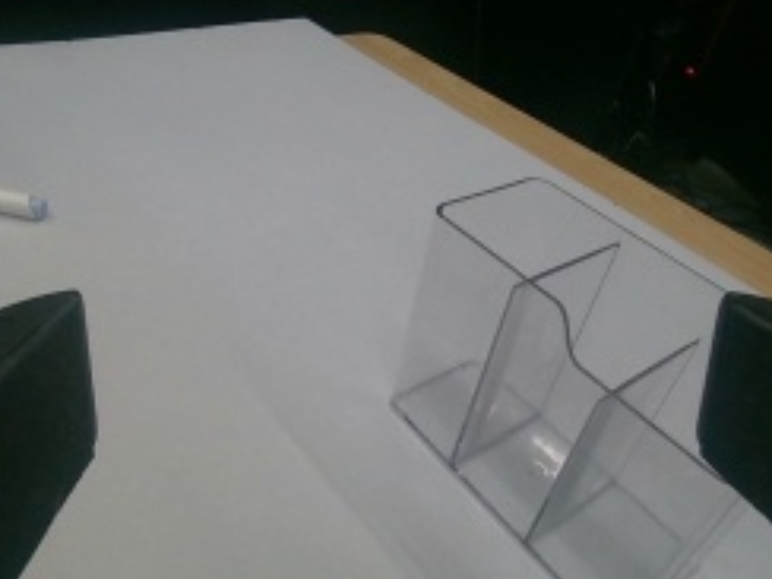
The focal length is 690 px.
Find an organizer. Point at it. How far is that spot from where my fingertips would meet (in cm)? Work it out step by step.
Where the fingertips would meet: pixel (375, 328), depth ~ 11.2 cm
Organizer: pixel (561, 317), depth ~ 20.8 cm
Forward = object depth - fingertip depth = 20.8 - 11.2 = 9.6 cm
Right of the fingertips ~ 6.4 cm
Down from the fingertips ~ 0.4 cm
Distance = sqrt(forward**2 + right**2 + down**2) = sqrt(9.6**2 + 6.4**2 + 0.4**2) = 11.5 cm
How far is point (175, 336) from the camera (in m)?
0.321
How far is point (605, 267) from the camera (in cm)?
26.0
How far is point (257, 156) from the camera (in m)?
0.475
